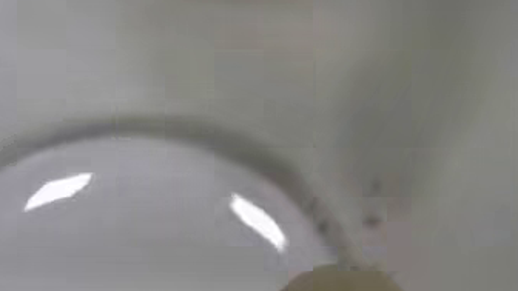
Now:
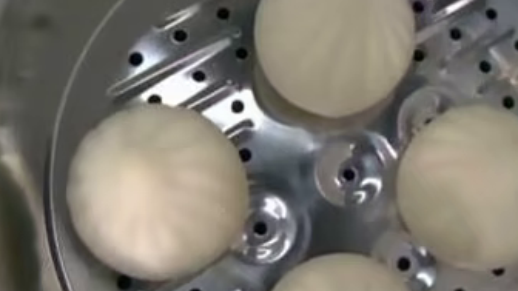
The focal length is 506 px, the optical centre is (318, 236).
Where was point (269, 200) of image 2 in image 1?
out of view
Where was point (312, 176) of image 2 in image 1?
out of view
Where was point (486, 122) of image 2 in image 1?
out of view
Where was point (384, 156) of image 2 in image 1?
out of view
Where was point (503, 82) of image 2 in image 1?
out of view
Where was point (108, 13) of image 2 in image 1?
out of view
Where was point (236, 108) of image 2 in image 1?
out of view
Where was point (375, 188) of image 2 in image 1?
out of view
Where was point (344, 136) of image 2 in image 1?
out of view
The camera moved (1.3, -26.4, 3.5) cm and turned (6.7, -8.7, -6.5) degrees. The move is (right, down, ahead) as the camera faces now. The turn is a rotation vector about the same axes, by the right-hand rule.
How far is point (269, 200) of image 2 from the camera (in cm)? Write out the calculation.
In image 1: out of view, so can't triangulate
Depth ~ 24.7 cm
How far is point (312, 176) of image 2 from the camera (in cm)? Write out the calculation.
In image 1: out of view, so can't triangulate
Depth ~ 25.1 cm
